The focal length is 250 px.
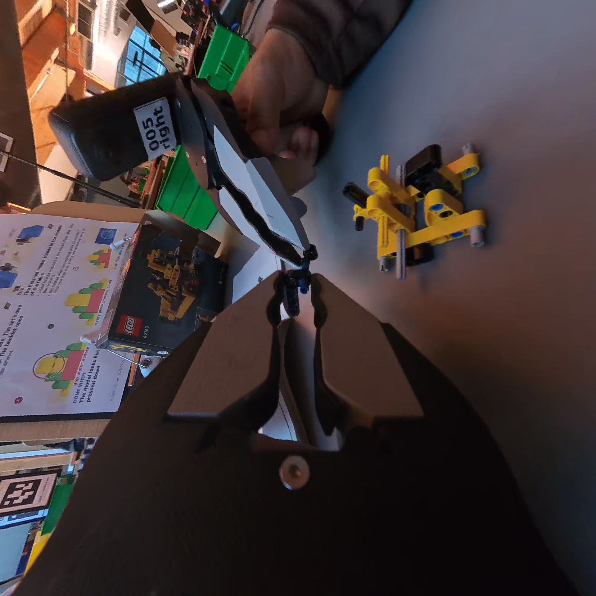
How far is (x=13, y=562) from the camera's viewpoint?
147.13 inches

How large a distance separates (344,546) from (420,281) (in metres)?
0.121

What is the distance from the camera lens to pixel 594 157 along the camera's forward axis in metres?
0.094

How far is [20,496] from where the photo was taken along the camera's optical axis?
157.7 cm

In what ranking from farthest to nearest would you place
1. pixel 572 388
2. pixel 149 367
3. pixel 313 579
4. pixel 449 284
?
pixel 149 367
pixel 449 284
pixel 572 388
pixel 313 579

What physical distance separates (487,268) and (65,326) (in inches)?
17.17

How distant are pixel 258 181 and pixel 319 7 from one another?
14.8cm

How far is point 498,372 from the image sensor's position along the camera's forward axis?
3.94 inches

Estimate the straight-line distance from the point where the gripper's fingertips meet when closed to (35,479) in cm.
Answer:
260.6

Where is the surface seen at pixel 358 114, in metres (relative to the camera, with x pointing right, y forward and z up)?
(0.052, 0.216, 0.159)

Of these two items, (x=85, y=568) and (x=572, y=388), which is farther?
(x=572, y=388)

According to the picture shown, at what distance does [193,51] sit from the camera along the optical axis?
2.645 meters

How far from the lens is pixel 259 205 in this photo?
0.162 metres

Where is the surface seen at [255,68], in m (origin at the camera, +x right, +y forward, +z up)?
(-0.032, 0.187, 0.171)

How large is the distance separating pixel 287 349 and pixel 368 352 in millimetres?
136

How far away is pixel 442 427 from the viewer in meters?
0.062

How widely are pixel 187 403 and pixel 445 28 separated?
0.262m

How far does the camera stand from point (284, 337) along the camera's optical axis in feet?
0.655

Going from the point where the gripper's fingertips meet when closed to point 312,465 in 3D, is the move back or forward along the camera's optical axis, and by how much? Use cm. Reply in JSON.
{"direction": "back", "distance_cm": 10.1}

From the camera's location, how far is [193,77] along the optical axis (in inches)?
6.90

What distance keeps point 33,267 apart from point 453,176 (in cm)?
49.3

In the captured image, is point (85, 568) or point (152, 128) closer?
point (85, 568)

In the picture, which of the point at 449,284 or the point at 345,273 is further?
the point at 345,273

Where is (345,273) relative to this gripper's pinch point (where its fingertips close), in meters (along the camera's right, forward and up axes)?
(0.034, 0.029, 0.003)

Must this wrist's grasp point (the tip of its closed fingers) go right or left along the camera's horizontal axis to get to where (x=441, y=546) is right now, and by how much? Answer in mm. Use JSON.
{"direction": "right", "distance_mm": 24}

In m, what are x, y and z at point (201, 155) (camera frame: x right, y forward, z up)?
(-0.076, 0.195, 0.111)

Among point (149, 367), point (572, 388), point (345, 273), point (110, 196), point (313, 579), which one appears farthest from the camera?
point (110, 196)
